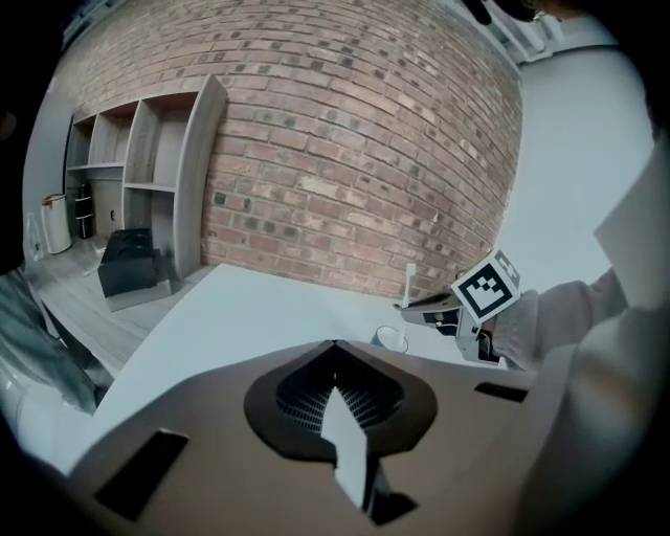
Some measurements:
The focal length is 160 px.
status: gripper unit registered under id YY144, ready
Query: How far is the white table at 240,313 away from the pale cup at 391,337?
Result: About 14.4 inches
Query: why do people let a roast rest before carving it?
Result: resting helps the meat hold on to its juices when you slice it.
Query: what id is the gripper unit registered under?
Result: YY144
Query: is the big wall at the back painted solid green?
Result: no, it's brick
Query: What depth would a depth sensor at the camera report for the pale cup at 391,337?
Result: About 12.5 inches
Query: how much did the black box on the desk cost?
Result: i can't tell its price from a photo.
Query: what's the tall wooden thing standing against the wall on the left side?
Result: a shelf unit with open compartments
